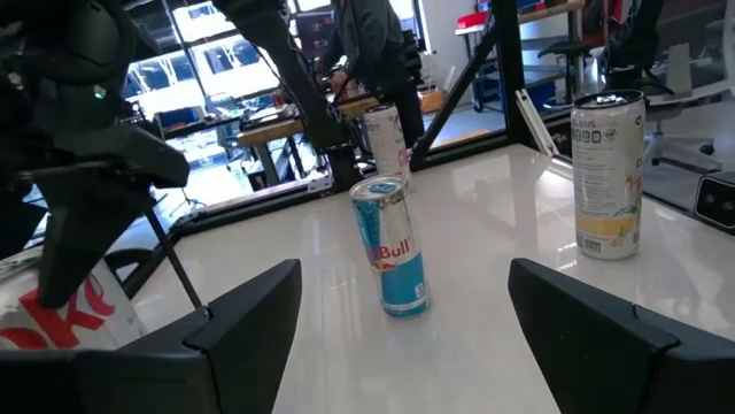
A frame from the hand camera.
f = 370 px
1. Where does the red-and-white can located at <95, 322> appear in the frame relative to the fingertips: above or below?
below
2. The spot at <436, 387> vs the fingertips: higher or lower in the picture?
lower
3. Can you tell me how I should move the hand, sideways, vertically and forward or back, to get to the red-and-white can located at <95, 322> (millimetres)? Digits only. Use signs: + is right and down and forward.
[-205, 107, 120]
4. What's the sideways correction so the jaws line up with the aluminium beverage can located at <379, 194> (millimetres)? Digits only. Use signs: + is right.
-4
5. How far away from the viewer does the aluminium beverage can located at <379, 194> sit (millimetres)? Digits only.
321
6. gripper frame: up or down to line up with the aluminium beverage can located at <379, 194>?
down
